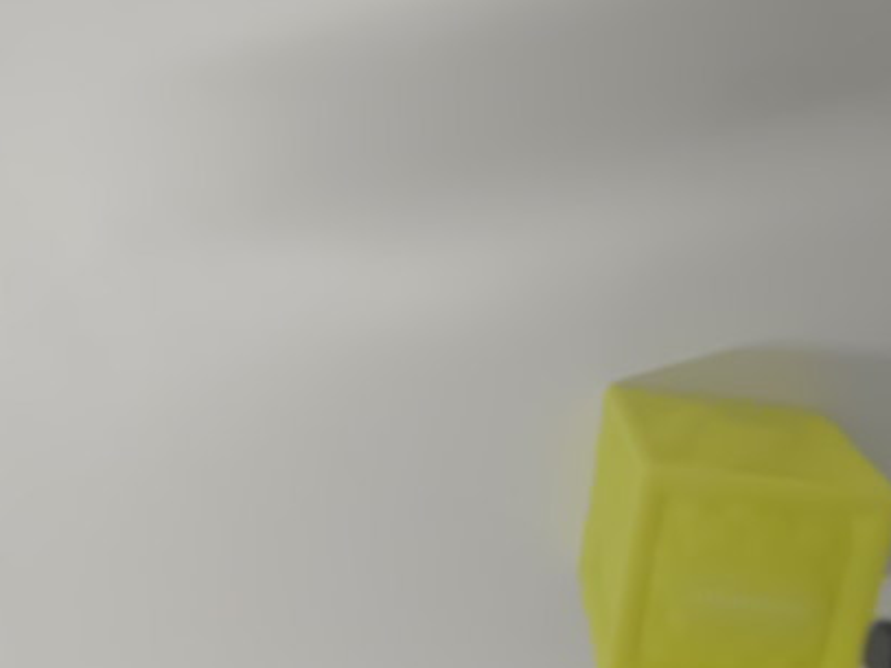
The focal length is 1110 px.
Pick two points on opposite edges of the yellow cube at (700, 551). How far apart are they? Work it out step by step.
Physical size ≈ 7.0 cm
Opposite edges: (584, 534), (881, 578)
Apparent size = √((881 − 584)² + (578 − 534)²) = 300 px
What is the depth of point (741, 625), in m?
0.238
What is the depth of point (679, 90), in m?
0.259
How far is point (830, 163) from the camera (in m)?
0.263
